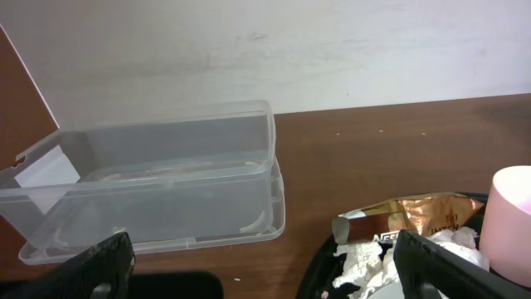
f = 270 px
Q: Robot, how far forward along the tool axis is the gold-brown wrapper near (434, 212) from your fingertips?
A) 0.140 meters
B) 0.275 meters
A: A
Q: Is the gripper to the left of the gold-brown wrapper near (434, 212) in the image?
A) No
B) Yes
A: B
